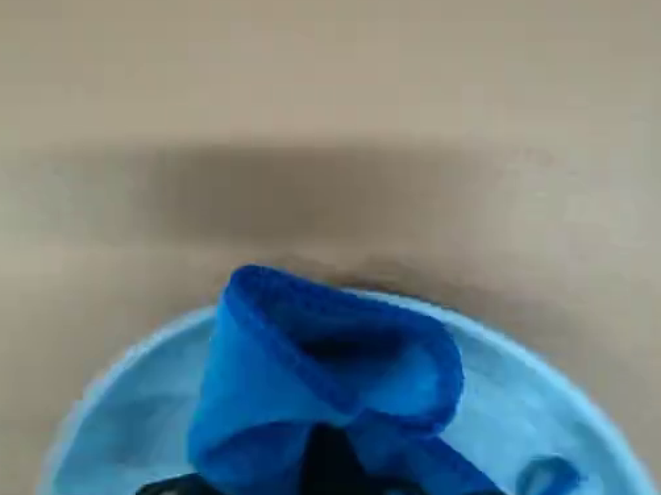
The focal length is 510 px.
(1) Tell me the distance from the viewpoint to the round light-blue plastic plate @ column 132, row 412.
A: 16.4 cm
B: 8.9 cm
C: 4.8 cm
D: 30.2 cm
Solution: A
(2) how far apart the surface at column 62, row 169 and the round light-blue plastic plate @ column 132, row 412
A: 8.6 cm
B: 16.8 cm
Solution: A
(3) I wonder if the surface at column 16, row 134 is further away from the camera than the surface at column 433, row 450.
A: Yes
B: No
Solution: A
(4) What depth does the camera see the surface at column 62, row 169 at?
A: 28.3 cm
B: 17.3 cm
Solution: B
